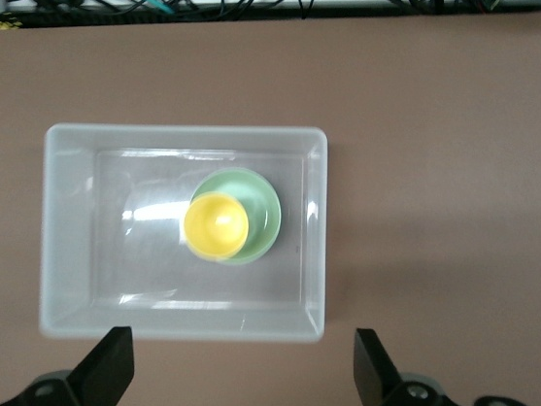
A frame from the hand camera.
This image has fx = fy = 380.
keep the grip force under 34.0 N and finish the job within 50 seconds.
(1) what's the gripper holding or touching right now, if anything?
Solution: the gripper isn't holding or touching anything.
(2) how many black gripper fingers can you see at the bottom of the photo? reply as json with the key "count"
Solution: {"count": 2}
(3) So how far away from us is the box near (315, 224) in this picture? Tell me briefly.
Solution: Looks like 0.459 meters.
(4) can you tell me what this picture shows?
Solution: a clear plastic bin on a brown surface with a yellow cup and a pale green bowl inside, seen from above with two black gripper fingers at the bottom.
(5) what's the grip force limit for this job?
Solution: the grip force limit is 34.0 N.
